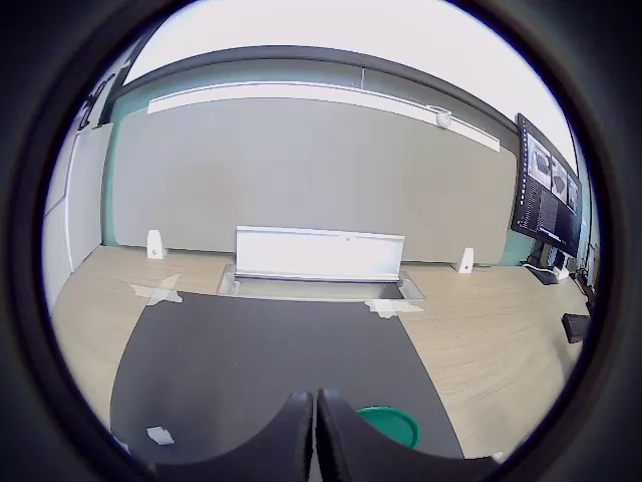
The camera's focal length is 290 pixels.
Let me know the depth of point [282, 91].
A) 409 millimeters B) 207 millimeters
A) 409 millimeters
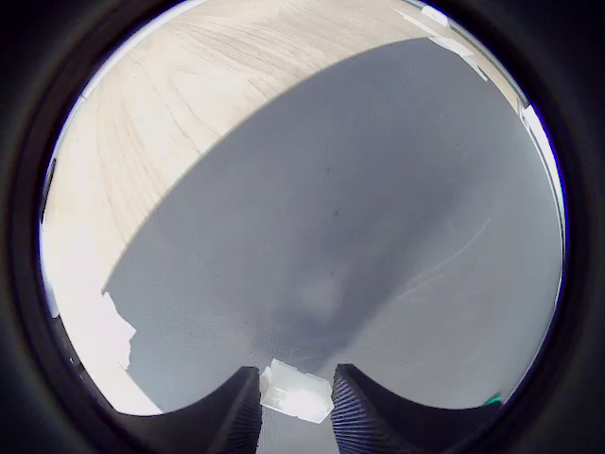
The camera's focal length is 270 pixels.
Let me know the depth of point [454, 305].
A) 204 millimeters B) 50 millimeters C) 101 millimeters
C) 101 millimeters
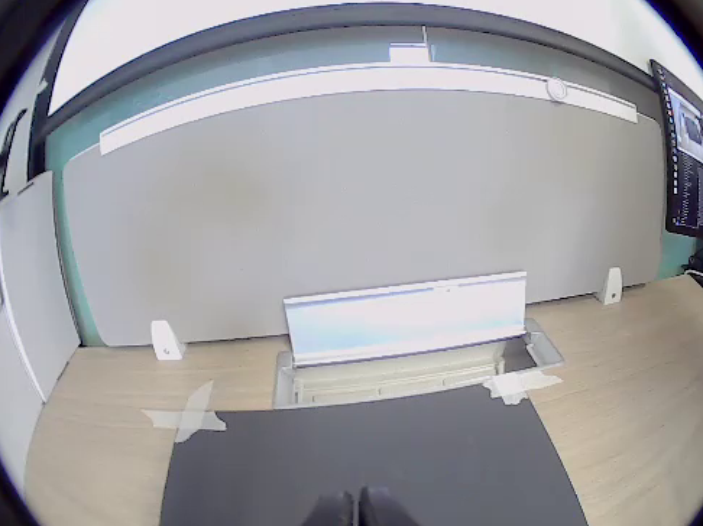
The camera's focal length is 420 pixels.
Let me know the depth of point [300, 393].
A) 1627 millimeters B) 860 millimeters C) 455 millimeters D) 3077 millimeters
C) 455 millimeters
